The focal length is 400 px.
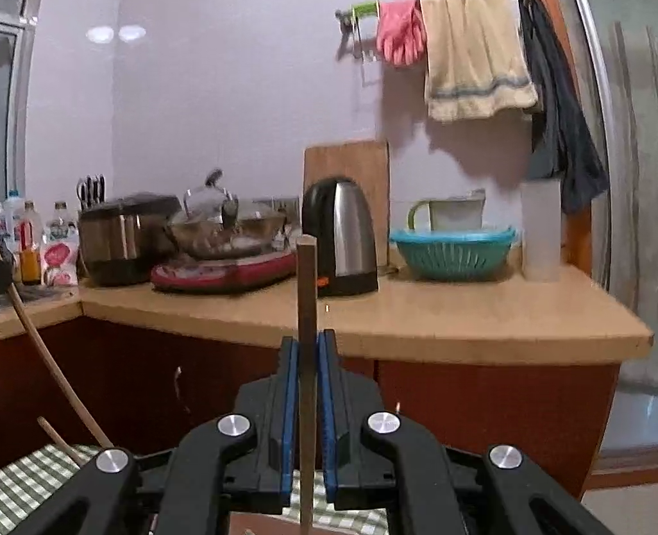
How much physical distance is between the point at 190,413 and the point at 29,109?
1.272 m

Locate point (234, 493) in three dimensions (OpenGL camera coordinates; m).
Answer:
(-0.017, -0.042, -0.062)

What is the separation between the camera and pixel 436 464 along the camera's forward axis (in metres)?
0.064

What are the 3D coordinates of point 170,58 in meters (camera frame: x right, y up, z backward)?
(-0.610, 0.816, -1.290)

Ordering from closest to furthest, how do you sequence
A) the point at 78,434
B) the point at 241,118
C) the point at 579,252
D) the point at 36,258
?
the point at 78,434 < the point at 579,252 < the point at 36,258 < the point at 241,118

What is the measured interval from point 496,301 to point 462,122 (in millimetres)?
560

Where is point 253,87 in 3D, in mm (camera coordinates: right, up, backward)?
(-242, 589, -1179)

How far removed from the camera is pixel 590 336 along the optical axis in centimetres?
42.7

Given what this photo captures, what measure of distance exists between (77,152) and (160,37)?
0.583m

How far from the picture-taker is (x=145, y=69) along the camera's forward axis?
1346 mm

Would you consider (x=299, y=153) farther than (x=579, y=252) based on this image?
Yes

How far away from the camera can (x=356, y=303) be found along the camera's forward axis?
69.6 centimetres

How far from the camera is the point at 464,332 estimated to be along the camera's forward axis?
1.654ft

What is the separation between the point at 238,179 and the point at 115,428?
853 mm

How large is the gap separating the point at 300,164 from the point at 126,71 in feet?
3.213

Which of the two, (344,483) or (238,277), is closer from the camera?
(344,483)

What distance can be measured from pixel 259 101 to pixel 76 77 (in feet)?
2.831

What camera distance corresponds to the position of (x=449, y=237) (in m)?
0.751

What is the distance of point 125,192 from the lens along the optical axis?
4.803 ft

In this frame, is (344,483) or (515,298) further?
(515,298)

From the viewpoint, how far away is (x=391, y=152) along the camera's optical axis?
105.7 centimetres

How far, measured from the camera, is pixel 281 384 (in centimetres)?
9.4

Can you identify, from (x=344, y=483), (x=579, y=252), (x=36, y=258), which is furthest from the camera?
(x=36, y=258)
